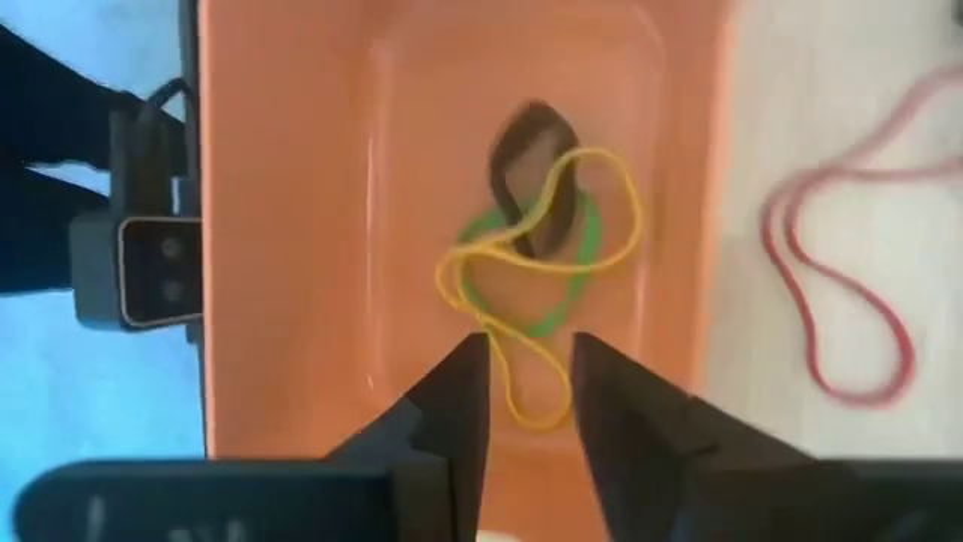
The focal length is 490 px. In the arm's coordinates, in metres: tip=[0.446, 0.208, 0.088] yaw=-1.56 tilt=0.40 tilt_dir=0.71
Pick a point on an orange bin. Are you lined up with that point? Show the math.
Orange bin: at (366, 91)
Going straight down, the gripper lands at: (564, 305)
Offset right in the picture: about -0.080 m
Offset up in the picture: about 0.086 m
Picture right, in the arm's axes = (cos(yaw), sin(yaw)) = (cos(-1.56), sin(-1.56)) = (0.011, -1.000)
Picture up, in the arm's axes = (-sin(yaw), cos(yaw)) = (1.000, 0.011)
Move = offset right * picture right + offset up * picture up = -0.080 * (0.011, -1.000) + 0.086 * (1.000, 0.011) = (0.085, 0.081) m
Target = tip + move = (0.446, 0.208) + (0.085, 0.081) = (0.531, 0.289) m
Length of the move = sqrt(0.085^2 + 0.081^2) = 0.117 m
Lined up (within 0.02 m)? 0.117 >= 0.02, so no
